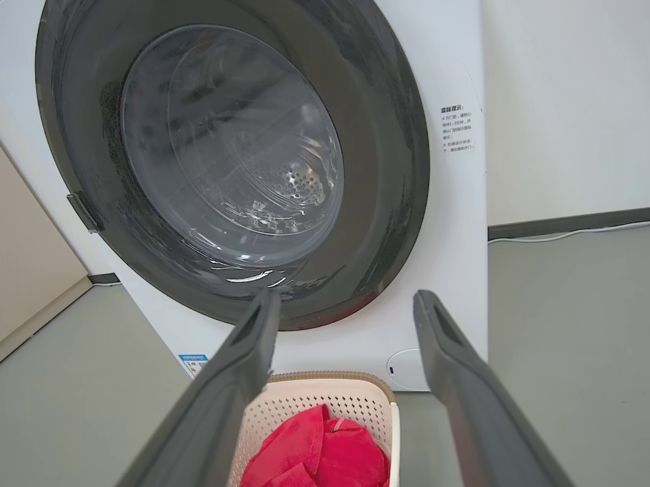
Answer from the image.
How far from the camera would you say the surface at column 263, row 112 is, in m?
0.408 m.
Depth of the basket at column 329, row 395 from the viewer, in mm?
540 mm.
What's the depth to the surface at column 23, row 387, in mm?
985 mm.
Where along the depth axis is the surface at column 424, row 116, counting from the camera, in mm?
312 mm.
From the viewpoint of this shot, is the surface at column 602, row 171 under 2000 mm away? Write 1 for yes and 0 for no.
1
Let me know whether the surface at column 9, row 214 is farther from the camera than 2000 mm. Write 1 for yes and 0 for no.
0
